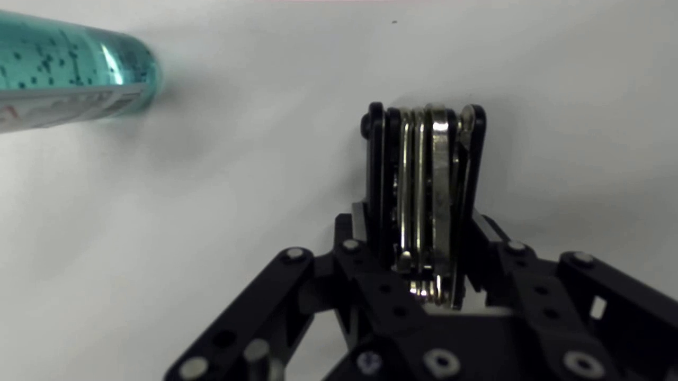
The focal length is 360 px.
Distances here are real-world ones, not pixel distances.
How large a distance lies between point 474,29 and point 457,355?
0.131 metres

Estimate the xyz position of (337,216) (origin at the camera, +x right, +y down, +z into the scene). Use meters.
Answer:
(0.002, 0.012, 0.169)

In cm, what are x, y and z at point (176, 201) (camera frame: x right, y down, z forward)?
(-7.9, 0.6, 18.2)

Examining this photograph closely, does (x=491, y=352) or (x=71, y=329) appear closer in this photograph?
(x=491, y=352)

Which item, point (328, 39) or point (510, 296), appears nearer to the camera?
point (510, 296)

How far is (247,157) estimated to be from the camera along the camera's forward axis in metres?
0.173

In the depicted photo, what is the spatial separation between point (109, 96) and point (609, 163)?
212 millimetres

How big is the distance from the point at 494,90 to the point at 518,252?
0.074 metres

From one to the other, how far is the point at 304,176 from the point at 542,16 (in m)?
0.120

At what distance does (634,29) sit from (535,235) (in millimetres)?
94

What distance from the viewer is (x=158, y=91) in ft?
0.549

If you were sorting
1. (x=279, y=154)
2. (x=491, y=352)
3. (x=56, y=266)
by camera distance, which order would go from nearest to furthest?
(x=491, y=352) < (x=279, y=154) < (x=56, y=266)

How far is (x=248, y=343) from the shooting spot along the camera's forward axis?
0.280 ft

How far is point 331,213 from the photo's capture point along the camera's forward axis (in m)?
0.178

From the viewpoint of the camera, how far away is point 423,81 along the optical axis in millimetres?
157

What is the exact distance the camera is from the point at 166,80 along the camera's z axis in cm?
16.5

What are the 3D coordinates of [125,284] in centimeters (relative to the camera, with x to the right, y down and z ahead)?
(-11.4, 5.2, 19.9)

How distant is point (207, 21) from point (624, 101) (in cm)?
18.1

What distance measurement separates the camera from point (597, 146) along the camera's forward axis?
160 millimetres

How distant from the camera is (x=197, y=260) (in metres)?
0.191

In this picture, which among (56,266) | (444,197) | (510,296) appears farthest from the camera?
(56,266)

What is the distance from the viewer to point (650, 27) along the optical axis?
0.146 meters

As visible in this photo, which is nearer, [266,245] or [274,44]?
[274,44]
